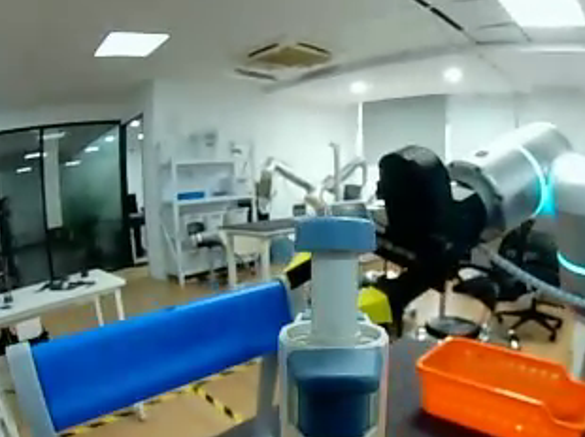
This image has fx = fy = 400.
Prompt: Need to know the nearer one: point x=282, y=112 or point x=576, y=181.
Response: Point x=576, y=181.

Prompt: Measure the straight-line distance from point x=576, y=181 to point x=510, y=46.
Response: roughly 382 cm

Prompt: please estimate depth for point x=510, y=46
Response: 324 cm, roughly.

Prompt: Tell which is farther away: point x=567, y=17 or point x=368, y=106.
Response: Probably point x=368, y=106.

Prompt: Along the viewing direction, how far away is point x=227, y=55?
Response: I'd say 415 cm.

